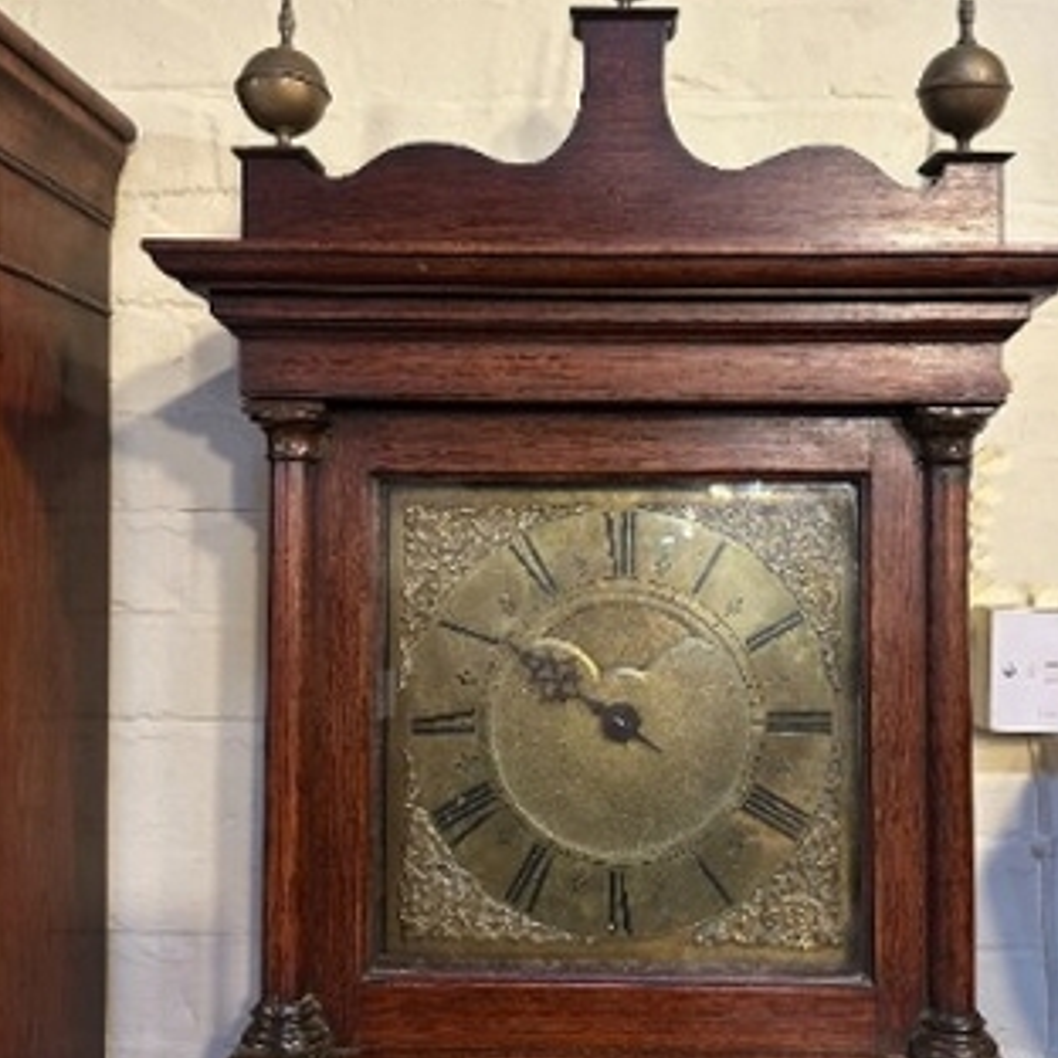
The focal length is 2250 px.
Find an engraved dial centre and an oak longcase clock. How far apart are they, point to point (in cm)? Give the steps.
Engraved dial centre: pixel (622, 723), depth ≈ 130.1 cm
Oak longcase clock: pixel (618, 720), depth ≈ 130.1 cm
Gap across the image ≈ 0.3 cm
Depth gap = 130.1 - 130.1 = 0.0 cm
Distance = √(gap across the image² + depth gap²) = √(0.3² + 0.0²) = 0.3 cm
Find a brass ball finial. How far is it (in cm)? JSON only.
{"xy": [964, 72], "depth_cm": 126.3}
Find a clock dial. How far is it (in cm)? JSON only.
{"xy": [622, 723], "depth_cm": 130.1}
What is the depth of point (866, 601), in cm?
130.1
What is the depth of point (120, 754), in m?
1.548
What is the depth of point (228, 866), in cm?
154.8
